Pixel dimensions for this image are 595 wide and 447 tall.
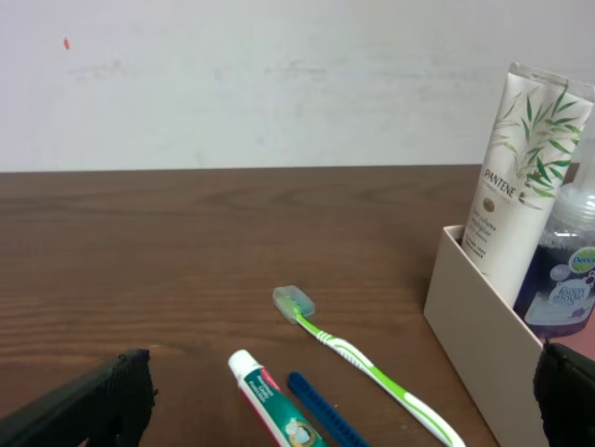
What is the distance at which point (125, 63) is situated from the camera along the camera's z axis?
0.536 meters

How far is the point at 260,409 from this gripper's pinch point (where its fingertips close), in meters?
0.184

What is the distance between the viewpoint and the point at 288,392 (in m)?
0.282

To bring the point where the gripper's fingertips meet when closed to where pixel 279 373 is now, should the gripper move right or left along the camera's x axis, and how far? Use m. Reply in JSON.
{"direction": "left", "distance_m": 0.021}

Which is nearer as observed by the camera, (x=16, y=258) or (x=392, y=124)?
(x=16, y=258)

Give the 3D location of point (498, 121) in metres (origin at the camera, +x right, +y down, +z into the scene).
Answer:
(0.133, -0.068, 0.253)

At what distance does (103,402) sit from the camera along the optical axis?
0.079 metres

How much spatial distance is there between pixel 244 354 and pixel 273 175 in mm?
352

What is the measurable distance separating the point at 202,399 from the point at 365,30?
480 mm

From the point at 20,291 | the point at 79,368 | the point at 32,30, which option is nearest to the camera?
the point at 79,368

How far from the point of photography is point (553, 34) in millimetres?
549

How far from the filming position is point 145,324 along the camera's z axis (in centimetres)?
34.4

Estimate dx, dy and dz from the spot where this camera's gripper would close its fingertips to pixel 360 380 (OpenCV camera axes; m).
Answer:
(0.038, 0.081, 0.196)

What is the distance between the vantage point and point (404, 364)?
0.990ft

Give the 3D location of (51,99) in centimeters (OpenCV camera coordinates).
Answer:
(-31.8, -16.0, 55.3)

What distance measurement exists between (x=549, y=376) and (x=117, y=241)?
0.443 m

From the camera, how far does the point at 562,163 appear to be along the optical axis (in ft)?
0.697

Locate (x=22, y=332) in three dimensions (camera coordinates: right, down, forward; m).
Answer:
(-0.216, 0.086, 0.338)

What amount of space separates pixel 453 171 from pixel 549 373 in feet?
1.918

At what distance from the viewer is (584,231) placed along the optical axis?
0.888 feet

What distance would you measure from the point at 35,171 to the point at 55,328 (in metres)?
0.349

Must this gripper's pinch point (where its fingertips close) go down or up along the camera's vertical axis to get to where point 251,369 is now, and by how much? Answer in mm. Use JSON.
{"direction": "down", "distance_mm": 65}

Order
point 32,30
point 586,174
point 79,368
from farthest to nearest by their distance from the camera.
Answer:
point 32,30 > point 79,368 > point 586,174

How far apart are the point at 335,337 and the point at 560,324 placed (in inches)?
7.39

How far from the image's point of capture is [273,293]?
37.6 cm

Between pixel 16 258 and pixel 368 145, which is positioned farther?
pixel 368 145

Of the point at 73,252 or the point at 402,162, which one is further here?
the point at 402,162
